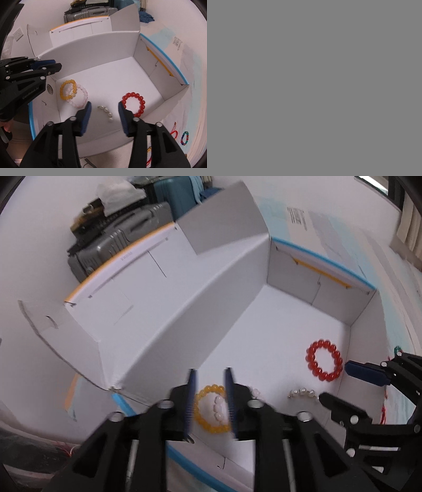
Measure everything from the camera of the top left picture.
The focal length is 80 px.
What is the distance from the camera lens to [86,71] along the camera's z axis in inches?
10.48

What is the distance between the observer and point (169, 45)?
0.42 metres

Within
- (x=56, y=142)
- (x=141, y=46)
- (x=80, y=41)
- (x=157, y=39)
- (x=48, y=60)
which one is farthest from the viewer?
(x=157, y=39)

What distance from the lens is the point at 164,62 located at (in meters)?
0.17

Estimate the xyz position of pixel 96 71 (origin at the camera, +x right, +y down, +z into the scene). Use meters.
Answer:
(-0.029, -0.044, 0.268)

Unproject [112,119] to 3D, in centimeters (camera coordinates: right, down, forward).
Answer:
(1.7, 9.0, 19.1)

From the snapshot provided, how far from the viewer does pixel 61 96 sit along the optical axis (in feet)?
0.70

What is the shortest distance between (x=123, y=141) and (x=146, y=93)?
7.41 inches

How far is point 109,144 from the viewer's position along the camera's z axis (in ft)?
0.30

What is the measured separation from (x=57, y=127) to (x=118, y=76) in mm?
228

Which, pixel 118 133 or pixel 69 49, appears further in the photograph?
pixel 69 49

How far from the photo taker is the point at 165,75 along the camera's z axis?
18.4 cm

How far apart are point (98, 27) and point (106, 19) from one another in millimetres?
70

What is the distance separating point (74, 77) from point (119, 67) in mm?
161

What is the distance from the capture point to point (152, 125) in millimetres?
69

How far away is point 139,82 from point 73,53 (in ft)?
0.73

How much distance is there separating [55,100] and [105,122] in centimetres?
16.0

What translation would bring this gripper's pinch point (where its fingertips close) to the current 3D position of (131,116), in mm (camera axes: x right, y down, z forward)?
(29, 1, -45)

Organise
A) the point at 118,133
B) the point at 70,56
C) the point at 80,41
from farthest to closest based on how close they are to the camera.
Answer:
the point at 70,56
the point at 80,41
the point at 118,133

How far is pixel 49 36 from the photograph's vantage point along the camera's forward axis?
0.28 metres

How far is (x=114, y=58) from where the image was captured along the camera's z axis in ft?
0.93

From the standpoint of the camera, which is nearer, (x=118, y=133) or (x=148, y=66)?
(x=118, y=133)

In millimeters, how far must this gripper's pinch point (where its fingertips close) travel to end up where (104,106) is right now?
84

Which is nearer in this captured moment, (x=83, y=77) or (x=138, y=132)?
(x=138, y=132)

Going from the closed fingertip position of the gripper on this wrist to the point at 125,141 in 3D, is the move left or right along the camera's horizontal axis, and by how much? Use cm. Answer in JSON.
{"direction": "right", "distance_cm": 2.3}

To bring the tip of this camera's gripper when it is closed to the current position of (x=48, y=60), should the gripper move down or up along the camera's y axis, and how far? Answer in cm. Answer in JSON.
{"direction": "up", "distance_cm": 8.2}

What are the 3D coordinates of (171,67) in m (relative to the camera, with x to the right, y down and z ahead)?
(0.176, -0.043, 0.153)
